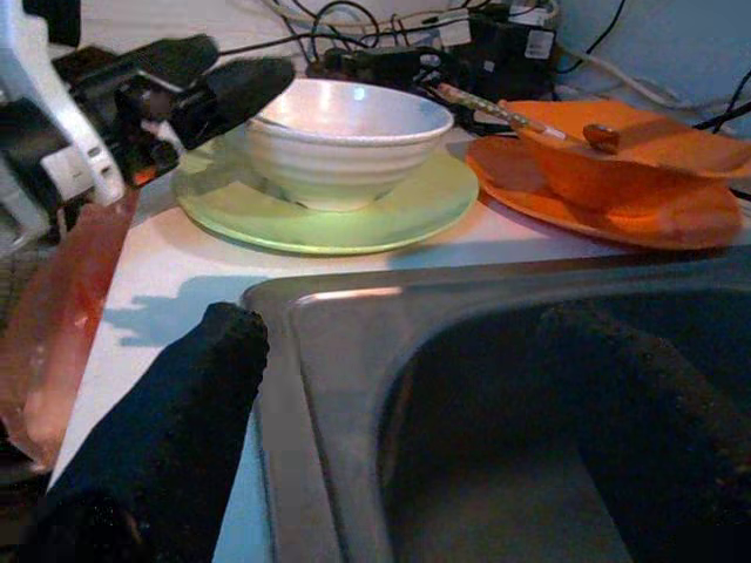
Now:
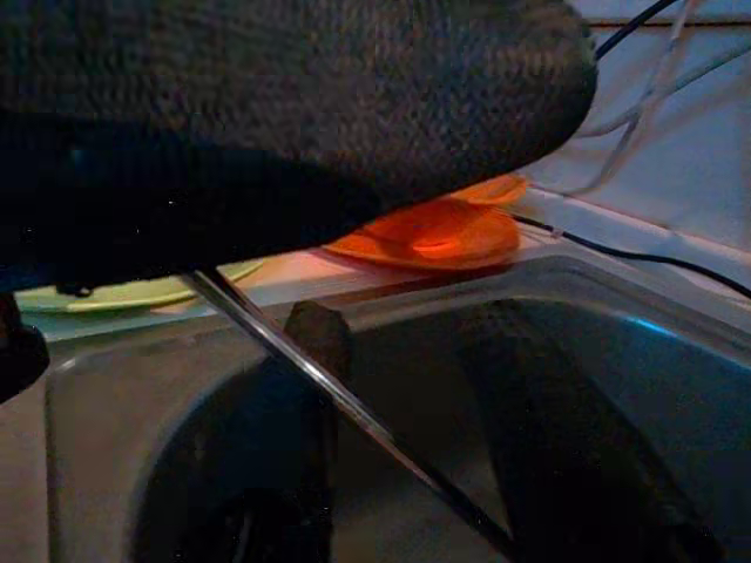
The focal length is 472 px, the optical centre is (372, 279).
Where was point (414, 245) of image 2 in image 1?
[608, 215]
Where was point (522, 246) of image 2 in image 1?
[744, 228]
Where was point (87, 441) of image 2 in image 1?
[323, 377]
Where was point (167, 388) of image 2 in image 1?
[381, 337]
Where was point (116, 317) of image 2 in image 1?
[327, 260]
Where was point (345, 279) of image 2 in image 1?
[536, 246]
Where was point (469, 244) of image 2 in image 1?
[677, 220]
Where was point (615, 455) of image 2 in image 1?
on the gripper
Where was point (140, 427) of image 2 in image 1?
[363, 371]
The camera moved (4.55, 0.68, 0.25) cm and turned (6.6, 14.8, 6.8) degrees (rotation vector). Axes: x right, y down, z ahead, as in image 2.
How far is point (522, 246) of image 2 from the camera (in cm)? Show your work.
In image 1: (744, 228)
Lens distortion: small
Corrected for the turn = (744, 228) rotated by (-6.6, -14.8, -6.8) degrees = (570, 256)
Disparity in x = 570 - 522 = 48 px
Pixels from centre = 570 - 372 = 198 px
Depth = (focal length * move right - pixels from centre * move ahead) / disparity = (472 * 4.55 - 198 * 0.25) / 48 = (2147.6 - 49.5) / 48 = 2098.1 / 48 = 43.7 cm
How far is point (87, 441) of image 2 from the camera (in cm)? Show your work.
In image 1: (323, 377)
Lens distortion: small
Corrected for the turn = (323, 377) rotated by (-6.6, -14.8, -6.8) degrees = (207, 457)
Disparity in x = 207 - 87 = 120 px
Pixels from centre = 207 - 372 = -165 px
Depth = (focal length * move right - pixels from centre * move ahead) / disparity = (472 * 4.55 - (-165) * 0.25) / 120 = (2147.6 - (-41.25)) / 120 = 2188.85 / 120 = 18.2 cm
